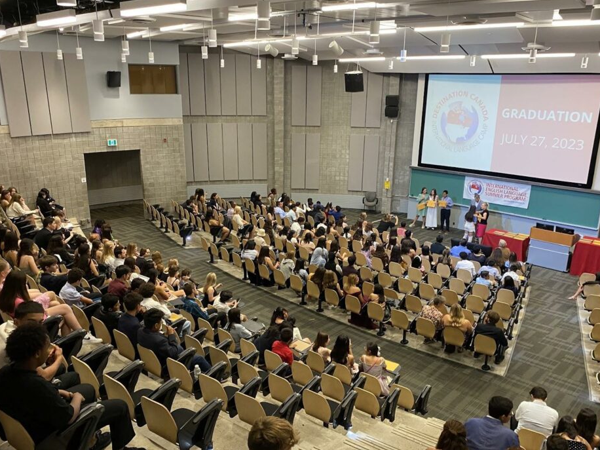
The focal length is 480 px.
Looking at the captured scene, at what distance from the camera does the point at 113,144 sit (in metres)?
15.5

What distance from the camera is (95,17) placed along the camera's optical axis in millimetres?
8972

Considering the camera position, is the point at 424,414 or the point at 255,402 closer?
the point at 255,402

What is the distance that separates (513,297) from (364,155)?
9.99 meters

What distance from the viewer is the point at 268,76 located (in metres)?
18.0

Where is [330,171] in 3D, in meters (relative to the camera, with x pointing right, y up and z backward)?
(1.18, 2.07, -18.61)

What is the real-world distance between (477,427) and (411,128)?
14037mm

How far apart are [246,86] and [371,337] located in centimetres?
1207

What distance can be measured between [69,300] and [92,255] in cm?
251

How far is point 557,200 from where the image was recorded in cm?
1369

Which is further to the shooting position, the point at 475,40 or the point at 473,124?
the point at 473,124

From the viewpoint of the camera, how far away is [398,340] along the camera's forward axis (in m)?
8.65

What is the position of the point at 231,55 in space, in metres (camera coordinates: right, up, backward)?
(-2.47, 6.12, -17.59)

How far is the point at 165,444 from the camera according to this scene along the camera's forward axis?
14.4 feet

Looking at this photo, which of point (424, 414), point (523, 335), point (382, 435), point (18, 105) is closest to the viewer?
point (382, 435)

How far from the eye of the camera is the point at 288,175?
18.8 meters

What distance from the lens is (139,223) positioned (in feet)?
51.7

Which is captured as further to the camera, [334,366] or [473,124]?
[473,124]

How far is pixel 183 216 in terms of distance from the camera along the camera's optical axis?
15005 mm

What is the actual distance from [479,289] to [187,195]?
11647 mm

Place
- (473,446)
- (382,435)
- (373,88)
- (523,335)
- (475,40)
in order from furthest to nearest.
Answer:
(373,88)
(475,40)
(523,335)
(382,435)
(473,446)

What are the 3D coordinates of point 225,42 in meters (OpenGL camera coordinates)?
(-2.31, 5.62, -15.06)

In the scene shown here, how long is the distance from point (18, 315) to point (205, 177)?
14.8 m
